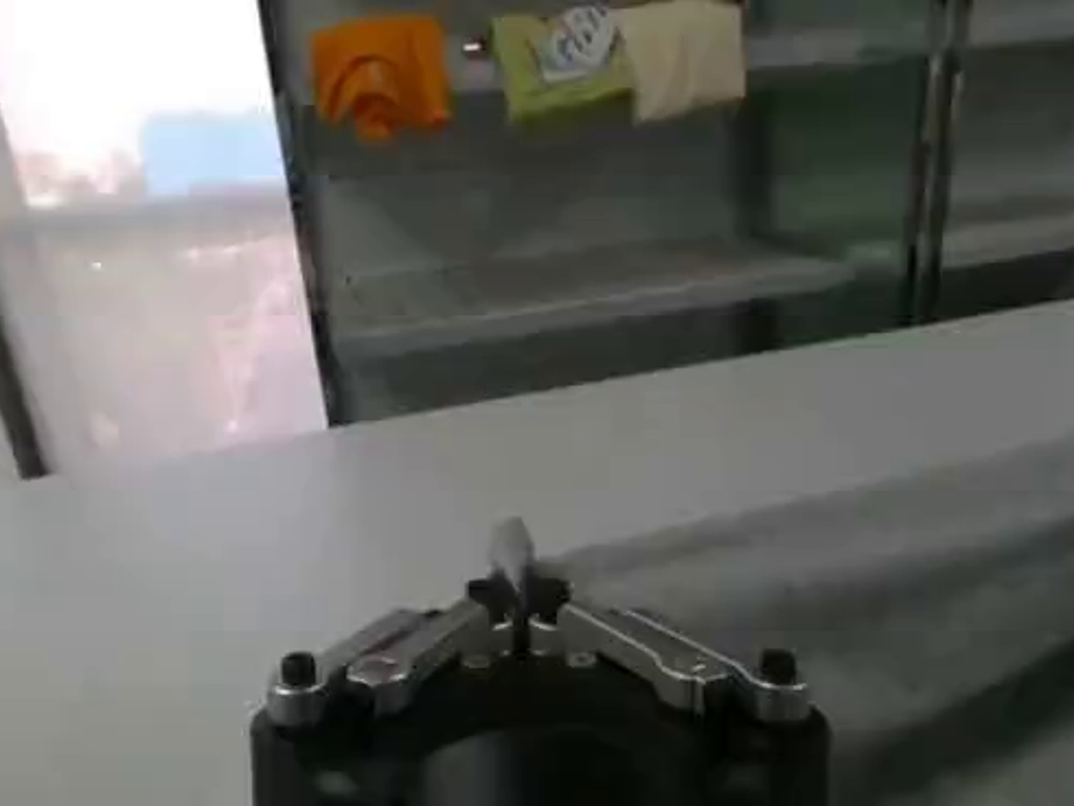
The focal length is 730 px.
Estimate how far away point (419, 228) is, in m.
1.432
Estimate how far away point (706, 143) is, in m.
1.499
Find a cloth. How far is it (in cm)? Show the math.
Position in the image: (378, 53)
Endpoints: (314, 85), (445, 73)
Size in pixels = √((445 - 314)² + (85 - 73)²) = 132 px
Real size ≈ 18.0 cm
Distance from the camera = focal length · real size / size in pixels = 730 · 18.0 / 132 = 99.5 cm
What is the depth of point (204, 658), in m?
0.315
